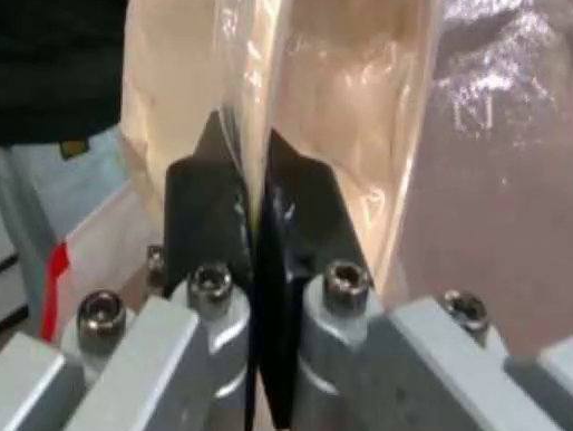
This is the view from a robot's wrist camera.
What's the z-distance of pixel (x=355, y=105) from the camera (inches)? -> 7.9 inches
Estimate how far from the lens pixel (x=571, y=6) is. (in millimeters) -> 302 millimeters
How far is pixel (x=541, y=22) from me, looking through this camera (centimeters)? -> 30.9 centimeters
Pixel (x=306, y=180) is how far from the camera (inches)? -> 4.9 inches
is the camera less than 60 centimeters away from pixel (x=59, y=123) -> Nope
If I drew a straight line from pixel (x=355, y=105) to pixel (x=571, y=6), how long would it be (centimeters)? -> 16.8 centimeters
